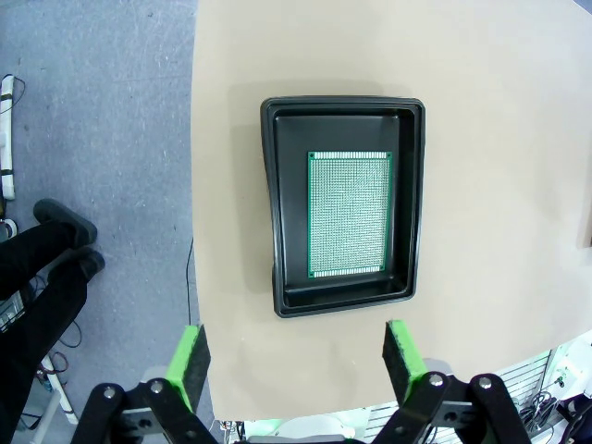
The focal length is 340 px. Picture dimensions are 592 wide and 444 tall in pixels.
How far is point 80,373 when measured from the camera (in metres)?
1.224

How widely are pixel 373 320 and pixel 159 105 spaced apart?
0.973m

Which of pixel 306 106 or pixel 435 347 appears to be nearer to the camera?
pixel 306 106

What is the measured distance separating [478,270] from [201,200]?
12.68 inches

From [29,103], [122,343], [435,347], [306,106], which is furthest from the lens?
[122,343]

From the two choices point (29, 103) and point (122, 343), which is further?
point (122, 343)

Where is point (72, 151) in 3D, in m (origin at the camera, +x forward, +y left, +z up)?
(0.972, 0.786, 0.266)

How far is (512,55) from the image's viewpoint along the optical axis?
0.292 metres

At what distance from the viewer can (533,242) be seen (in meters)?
0.369

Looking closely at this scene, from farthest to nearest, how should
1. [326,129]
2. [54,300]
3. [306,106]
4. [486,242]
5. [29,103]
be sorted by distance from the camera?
1. [29,103]
2. [54,300]
3. [486,242]
4. [326,129]
5. [306,106]

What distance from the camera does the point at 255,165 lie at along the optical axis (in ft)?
0.924

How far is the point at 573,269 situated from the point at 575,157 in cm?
18.7

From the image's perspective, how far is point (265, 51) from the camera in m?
0.256

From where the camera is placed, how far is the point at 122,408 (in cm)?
8.2

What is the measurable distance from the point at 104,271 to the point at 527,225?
4.208ft

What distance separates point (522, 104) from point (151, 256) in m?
1.169

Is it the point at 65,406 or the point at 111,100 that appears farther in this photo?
the point at 65,406

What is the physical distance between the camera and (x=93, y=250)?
108.5cm

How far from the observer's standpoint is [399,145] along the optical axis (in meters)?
0.292

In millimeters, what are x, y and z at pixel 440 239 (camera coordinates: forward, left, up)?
(337, -156, -13)

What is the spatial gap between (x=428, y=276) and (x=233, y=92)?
0.896 feet

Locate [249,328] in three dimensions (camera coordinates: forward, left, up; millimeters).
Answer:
(325, 47, -103)

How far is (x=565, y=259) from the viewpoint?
39.7cm
